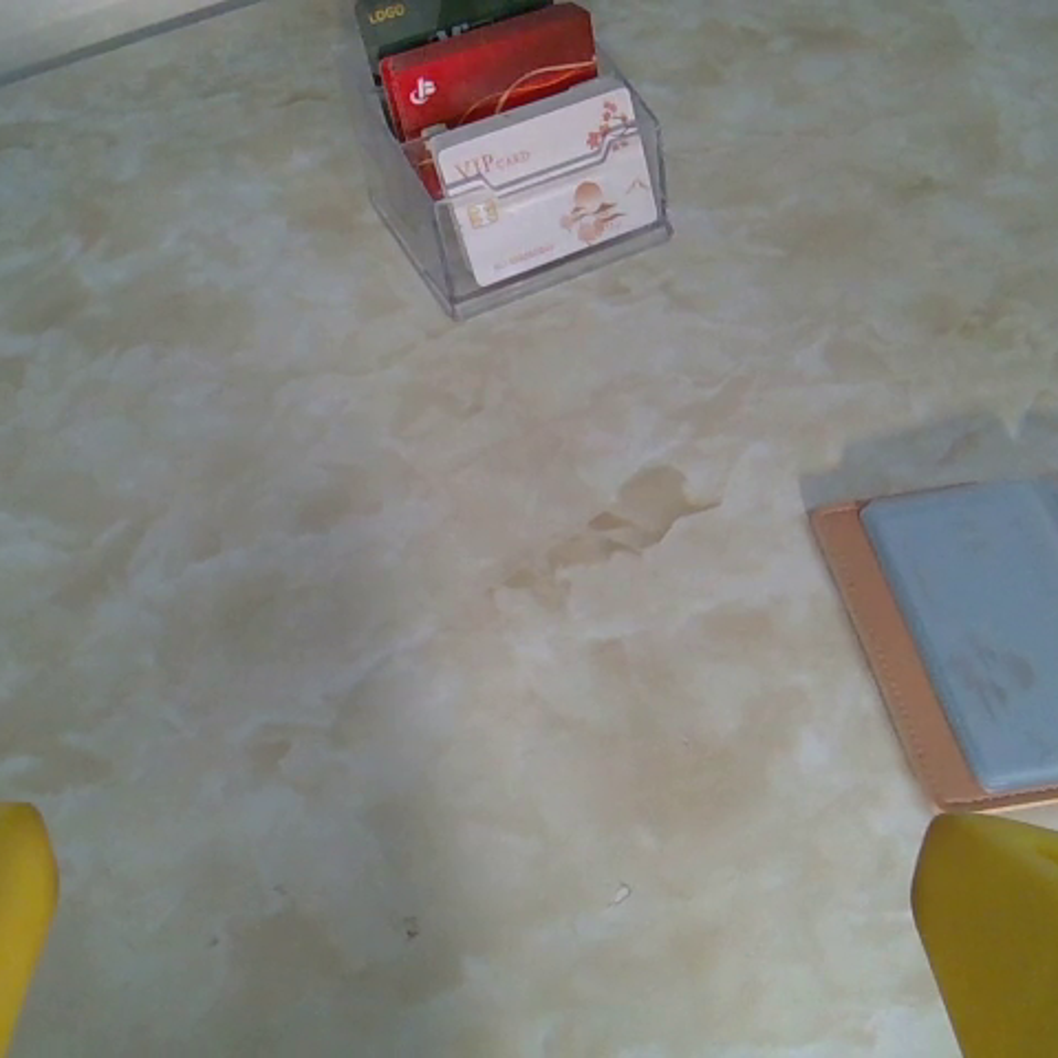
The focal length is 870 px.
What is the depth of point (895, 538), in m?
0.279
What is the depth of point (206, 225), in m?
0.404
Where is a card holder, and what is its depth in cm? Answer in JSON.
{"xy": [594, 221], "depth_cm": 36.0}
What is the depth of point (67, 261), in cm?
39.7
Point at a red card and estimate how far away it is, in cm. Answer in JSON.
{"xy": [497, 67], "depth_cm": 34.8}
